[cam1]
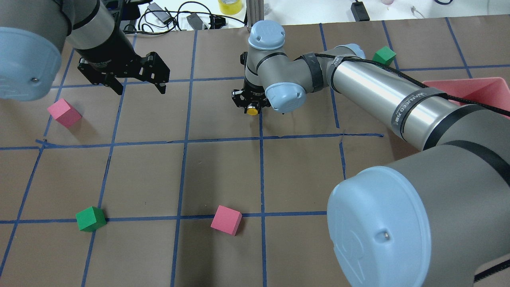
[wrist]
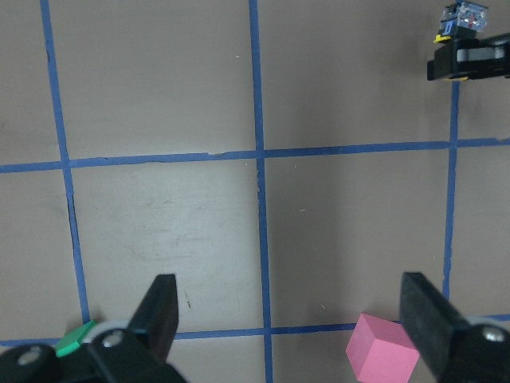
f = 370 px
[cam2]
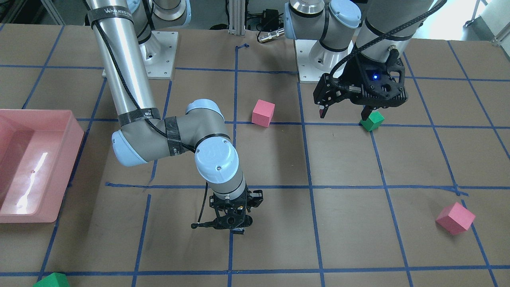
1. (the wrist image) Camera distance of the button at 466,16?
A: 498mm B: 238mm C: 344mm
C
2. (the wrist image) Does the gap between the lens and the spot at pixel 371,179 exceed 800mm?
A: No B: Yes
A
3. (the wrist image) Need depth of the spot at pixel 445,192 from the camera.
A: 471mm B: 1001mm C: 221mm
A
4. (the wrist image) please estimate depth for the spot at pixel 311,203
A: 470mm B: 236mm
A
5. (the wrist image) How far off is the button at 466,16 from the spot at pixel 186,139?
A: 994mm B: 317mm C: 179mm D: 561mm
B
